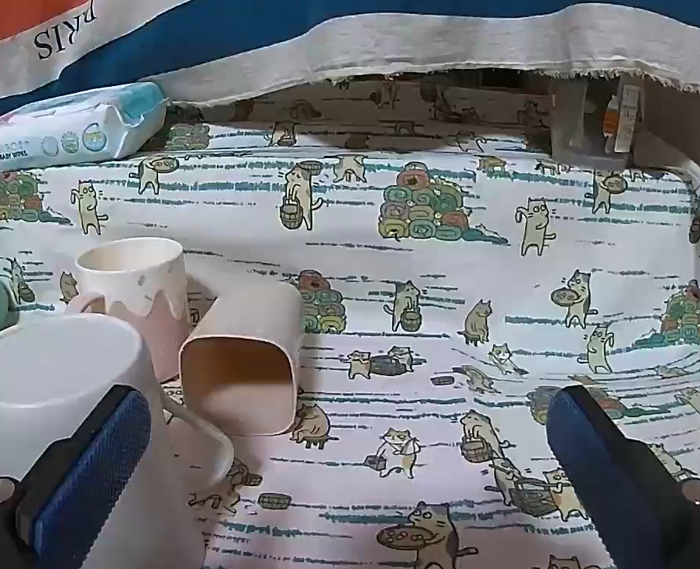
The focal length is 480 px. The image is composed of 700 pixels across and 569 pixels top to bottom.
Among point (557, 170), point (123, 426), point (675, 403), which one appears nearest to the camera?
point (123, 426)

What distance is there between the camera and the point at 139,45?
407mm

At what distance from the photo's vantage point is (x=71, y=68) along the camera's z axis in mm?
438

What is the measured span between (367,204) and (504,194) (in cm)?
11.4

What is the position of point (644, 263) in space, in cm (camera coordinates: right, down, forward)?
(27.9, -1.5, 39.0)

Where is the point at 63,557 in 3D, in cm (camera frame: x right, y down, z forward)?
(-5.1, 5.0, 6.4)

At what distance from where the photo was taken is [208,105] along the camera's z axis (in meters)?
0.439

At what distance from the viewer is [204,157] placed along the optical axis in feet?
1.251

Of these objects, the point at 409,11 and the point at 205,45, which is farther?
the point at 205,45

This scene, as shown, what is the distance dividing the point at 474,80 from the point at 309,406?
0.403m

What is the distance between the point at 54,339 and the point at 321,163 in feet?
0.866

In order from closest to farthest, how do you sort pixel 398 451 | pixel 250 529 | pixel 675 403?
pixel 250 529 < pixel 398 451 < pixel 675 403

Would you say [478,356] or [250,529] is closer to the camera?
[250,529]

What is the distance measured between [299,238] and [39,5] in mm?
411

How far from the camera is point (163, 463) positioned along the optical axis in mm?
162

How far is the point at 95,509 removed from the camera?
0.079m

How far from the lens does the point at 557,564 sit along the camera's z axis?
181 millimetres

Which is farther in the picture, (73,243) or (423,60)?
(73,243)

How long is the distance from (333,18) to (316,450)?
29.9 cm

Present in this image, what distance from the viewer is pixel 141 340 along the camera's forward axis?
160 mm

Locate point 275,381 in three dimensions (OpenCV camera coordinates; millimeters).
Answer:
(-52, 69, 328)

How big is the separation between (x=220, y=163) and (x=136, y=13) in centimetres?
20.3

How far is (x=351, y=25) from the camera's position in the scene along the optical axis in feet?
1.024
